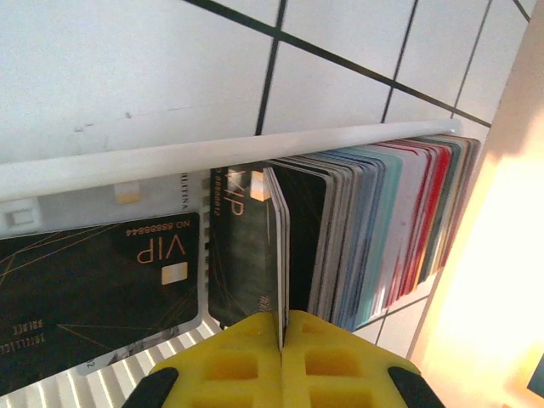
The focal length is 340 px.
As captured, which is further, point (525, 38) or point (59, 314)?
point (525, 38)

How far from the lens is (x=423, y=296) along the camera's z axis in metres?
0.384

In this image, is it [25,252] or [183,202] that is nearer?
[25,252]

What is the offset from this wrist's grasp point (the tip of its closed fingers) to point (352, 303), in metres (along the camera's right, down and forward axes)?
(0.034, 0.009, 0.058)

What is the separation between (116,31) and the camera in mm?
107

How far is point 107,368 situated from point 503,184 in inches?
16.04

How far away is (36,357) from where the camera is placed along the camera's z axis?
11.6 centimetres

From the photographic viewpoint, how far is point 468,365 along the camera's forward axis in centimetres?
40.1

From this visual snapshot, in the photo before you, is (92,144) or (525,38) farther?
(525,38)

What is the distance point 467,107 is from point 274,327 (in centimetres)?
29.5

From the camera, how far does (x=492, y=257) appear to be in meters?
0.378

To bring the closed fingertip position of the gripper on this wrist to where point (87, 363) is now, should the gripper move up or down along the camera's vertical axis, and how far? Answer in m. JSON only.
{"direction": "down", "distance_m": 0.026}

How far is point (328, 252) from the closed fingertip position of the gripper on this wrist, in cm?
4.0

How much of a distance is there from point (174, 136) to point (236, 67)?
39mm

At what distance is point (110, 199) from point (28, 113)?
3.5cm

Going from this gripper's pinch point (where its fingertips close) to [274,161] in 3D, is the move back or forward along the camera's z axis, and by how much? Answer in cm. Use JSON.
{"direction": "forward", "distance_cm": 2.8}

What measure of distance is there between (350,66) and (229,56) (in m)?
0.077

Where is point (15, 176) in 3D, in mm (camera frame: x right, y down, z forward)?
(-55, -7, 72)

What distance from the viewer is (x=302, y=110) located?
169mm

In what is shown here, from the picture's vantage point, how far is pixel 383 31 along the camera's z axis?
0.189 m

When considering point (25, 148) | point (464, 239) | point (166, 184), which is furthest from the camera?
point (464, 239)

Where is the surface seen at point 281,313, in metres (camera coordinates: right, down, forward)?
(0.002, 0.024, 0.077)

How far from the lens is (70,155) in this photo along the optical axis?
0.110 m

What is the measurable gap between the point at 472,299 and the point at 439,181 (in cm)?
29.9

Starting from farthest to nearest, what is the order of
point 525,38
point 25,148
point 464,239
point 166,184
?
point 464,239 → point 525,38 → point 166,184 → point 25,148

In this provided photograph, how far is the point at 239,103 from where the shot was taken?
0.145m

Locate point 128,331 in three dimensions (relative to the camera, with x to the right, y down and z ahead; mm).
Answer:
(-58, 51, 136)
